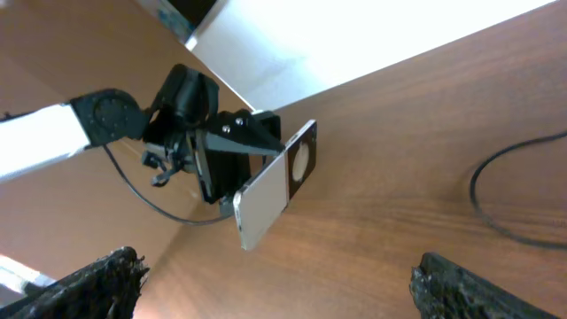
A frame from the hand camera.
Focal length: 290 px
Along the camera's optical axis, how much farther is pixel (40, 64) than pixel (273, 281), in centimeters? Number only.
34.9
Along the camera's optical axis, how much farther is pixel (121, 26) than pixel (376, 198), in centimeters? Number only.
50.8
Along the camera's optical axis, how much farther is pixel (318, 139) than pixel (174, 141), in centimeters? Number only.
35.9
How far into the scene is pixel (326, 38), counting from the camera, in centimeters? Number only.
73.6
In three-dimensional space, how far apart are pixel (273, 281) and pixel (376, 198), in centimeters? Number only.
21.8
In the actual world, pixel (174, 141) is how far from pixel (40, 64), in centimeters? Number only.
78.9
